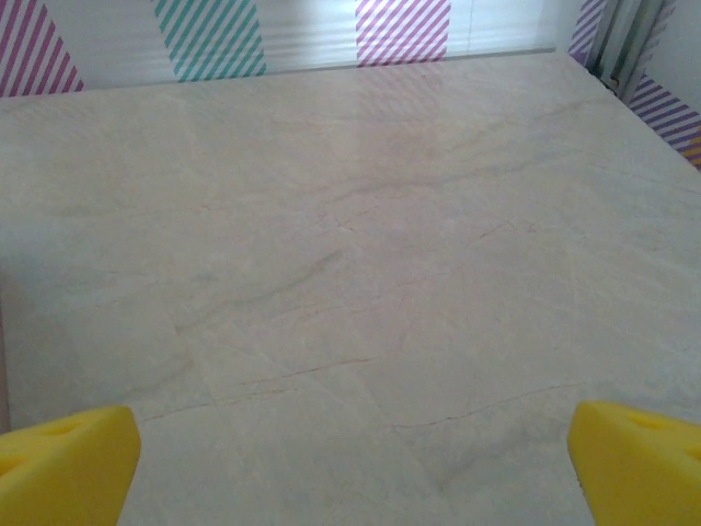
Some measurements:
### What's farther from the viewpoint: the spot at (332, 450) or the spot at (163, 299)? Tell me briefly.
The spot at (163, 299), I'd say.

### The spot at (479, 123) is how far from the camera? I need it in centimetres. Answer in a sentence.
The spot at (479, 123) sits about 33.1 centimetres away.

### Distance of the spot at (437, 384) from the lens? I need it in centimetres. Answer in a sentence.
Its depth is about 18.6 centimetres.

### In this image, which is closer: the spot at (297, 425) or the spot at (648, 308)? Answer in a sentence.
I'd say the spot at (297, 425).

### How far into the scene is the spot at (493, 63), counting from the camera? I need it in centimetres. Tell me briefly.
Somewhere near 40.3 centimetres.

